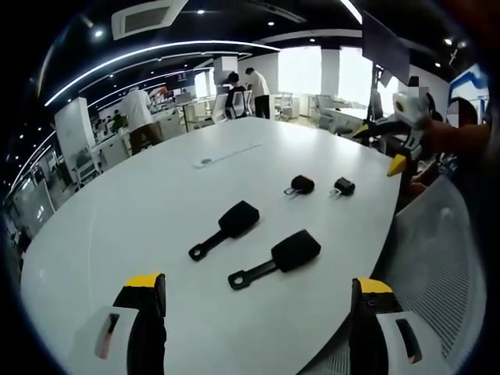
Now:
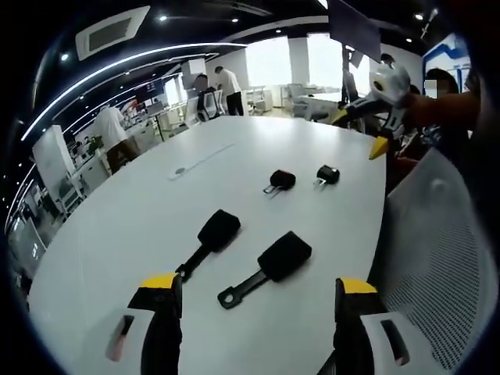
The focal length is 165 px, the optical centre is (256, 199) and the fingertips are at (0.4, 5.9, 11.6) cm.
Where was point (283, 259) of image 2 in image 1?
[294, 253]
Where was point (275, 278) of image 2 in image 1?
[283, 268]
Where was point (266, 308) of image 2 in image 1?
[273, 294]
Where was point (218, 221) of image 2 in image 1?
[239, 211]
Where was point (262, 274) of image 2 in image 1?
[273, 263]
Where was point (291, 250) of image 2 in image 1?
[303, 246]
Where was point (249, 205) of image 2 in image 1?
[269, 202]
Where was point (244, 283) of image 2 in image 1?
[255, 269]
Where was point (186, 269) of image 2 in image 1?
[201, 249]
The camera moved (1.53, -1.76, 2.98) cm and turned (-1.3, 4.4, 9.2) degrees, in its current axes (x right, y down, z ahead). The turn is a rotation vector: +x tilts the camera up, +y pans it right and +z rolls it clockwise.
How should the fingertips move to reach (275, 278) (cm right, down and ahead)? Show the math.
Same point in image 1: (283, 268)
Lens distortion: too large to triangulate
Estimated depth ≈ 21.5 cm
Right of the camera ≈ 2.6 cm
Down from the camera ≈ 11.3 cm
From the fingertips = (right, down, depth) − fingertips = (2.6, 11.3, 21.5) − (0.4, 5.9, 11.6) = (2.2, 5.4, 9.9) cm
If I closed now, would that point be between the fingertips? no
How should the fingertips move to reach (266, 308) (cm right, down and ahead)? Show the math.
Same point in image 1: (273, 294)
Lens distortion: too large to triangulate
Estimated depth ≈ 19.5 cm
Right of the camera ≈ 1.4 cm
Down from the camera ≈ 15.3 cm
From the fingertips = (right, down, depth) − fingertips = (1.4, 15.3, 19.5) − (0.4, 5.9, 11.6) = (1.0, 9.4, 7.9) cm
If I closed now, would that point be between the fingertips? no
